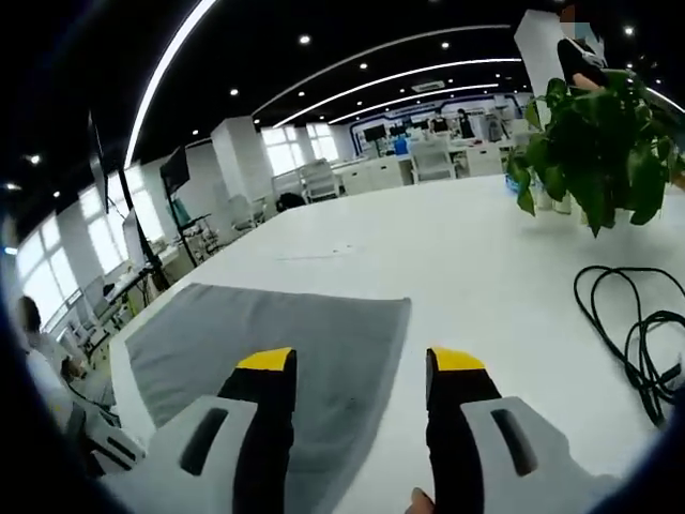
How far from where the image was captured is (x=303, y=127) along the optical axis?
585.8 cm

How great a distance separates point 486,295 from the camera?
0.841 ft

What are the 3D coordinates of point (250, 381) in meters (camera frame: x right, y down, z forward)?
(-0.040, 0.050, 0.069)

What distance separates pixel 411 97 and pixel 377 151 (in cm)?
203.0

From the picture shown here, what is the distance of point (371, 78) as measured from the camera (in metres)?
4.096

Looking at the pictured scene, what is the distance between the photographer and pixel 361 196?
1.018m

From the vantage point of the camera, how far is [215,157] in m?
4.377

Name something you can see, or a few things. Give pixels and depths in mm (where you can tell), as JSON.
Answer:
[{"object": "potted green plant", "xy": [594, 139]}, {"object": "coiled black cable", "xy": [637, 332]}, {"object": "towel", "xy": [278, 332], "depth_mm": 307}]

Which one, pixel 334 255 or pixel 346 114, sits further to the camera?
pixel 346 114

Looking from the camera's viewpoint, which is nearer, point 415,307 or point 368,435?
point 368,435

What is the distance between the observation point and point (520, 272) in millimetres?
264

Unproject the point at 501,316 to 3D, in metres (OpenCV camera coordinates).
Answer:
(0.169, 0.077, 0.215)

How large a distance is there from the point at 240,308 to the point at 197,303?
0.645 feet

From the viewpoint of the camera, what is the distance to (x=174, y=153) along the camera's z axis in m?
1.425

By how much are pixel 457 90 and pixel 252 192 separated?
20.237ft

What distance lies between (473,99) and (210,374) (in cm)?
742.2

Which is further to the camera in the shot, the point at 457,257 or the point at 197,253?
the point at 197,253

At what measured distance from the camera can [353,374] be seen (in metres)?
0.214
